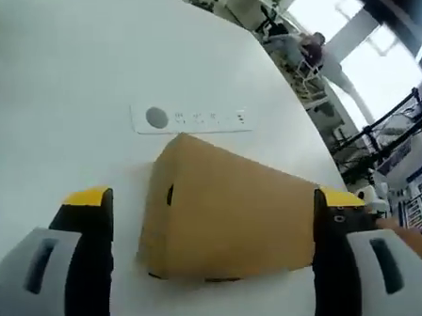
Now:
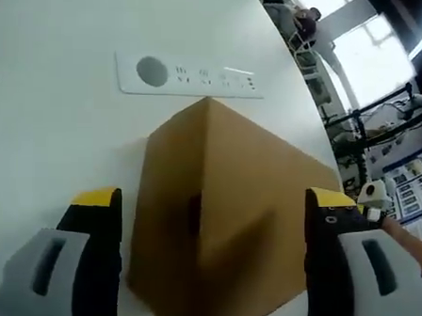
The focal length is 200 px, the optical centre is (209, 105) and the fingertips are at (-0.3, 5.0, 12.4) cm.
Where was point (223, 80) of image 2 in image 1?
[214, 119]
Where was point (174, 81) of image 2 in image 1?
[173, 123]
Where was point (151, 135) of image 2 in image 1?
[156, 160]
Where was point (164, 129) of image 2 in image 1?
[162, 155]
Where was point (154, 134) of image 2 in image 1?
[157, 159]
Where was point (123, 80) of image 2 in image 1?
[136, 125]
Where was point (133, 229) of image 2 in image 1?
[141, 228]
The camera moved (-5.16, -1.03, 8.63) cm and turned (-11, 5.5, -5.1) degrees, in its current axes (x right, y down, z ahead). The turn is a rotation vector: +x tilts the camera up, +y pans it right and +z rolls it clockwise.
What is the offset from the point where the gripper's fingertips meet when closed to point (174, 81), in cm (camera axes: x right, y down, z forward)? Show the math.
Match in image 1: (173, 123)
Lens distortion: small
With the camera's turn undone = (173, 123) rotated by (11, -5.5, 5.1) degrees = (153, 80)
Shift in x = 153 - 174 = -21 px
Pixels from centre = 153 - 209 = -56 px
Depth = (focal length * move right - pixels from centre * move ahead) / shift = (200 * (-5.16) - (-56) * 8.63) / (-21) = (-1032 - (-483.28)) / (-21) = -548.72 / (-21) = 26.1 cm
Right of the camera = (x - centre x) * depth / focal length = (174 - 209) * 26.1 / 200 = -4.6 cm
Down from the camera = (y - centre y) * depth / focal length = (81 - 105) * 26.1 / 200 = -3.1 cm
From the fingertips = (right, down, depth) - fingertips = (-4.6, -3.1, 26.1) - (-0.3, 5.0, 12.4) = (-4.3, -8.1, 13.7) cm
If I closed now, would that point be between the fingertips? no
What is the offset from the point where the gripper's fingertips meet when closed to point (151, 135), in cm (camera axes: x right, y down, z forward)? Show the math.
Match in image 1: (156, 160)
Lens distortion: too large to triangulate
Depth by eye: about 18.9 cm
Right of the camera: about -5.7 cm
Down from the camera: about 2.9 cm
From the fingertips = (right, down, depth) - fingertips = (-5.7, 2.9, 18.9) - (-0.3, 5.0, 12.4) = (-5.4, -2.1, 6.5) cm
If I closed now, would that point be between the fingertips? no
